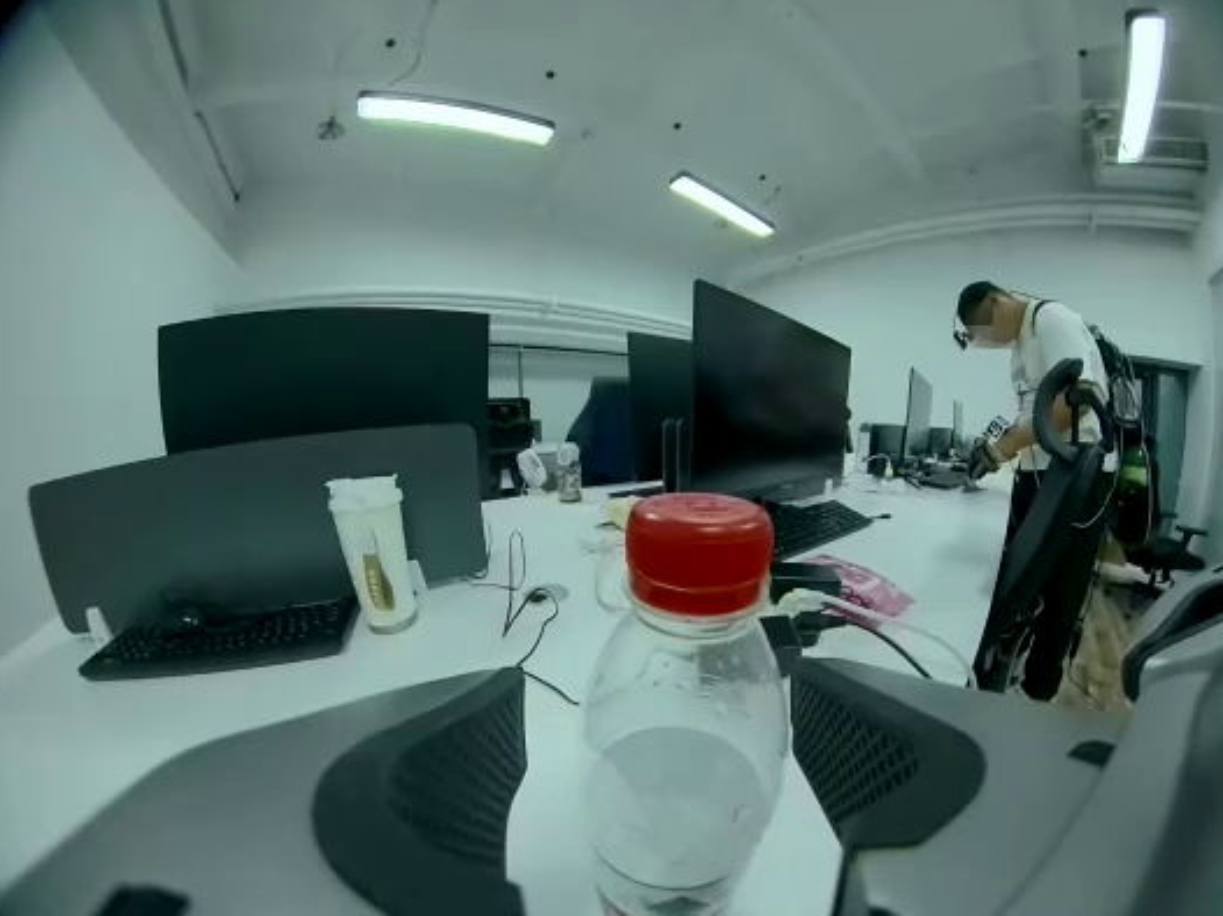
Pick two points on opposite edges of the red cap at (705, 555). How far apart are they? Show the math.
True size ~ 3.1 cm
Edge pixels: (626, 555), (773, 555)
Size in the image = 773 - 626 = 147 px
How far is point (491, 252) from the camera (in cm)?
249.9
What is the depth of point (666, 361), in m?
0.860
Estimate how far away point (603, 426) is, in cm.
132.8
